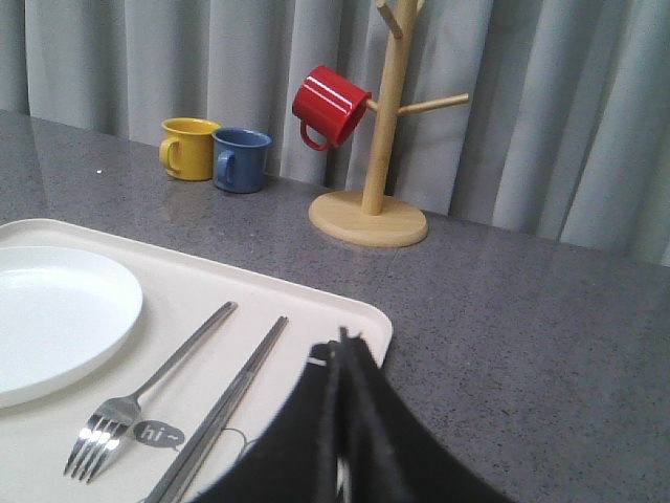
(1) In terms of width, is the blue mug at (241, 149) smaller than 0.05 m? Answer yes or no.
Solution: no
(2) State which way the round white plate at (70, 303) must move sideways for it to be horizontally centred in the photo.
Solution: right
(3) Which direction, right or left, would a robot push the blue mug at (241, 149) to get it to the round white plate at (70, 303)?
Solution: left
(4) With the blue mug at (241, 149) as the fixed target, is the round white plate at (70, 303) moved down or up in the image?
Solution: up
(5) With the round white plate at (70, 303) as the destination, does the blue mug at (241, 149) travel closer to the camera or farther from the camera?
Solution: closer
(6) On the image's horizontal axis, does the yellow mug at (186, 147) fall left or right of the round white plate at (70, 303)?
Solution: right
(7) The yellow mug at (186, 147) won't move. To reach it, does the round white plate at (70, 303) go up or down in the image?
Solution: up
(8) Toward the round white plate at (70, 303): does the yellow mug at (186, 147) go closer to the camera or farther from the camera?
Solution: closer
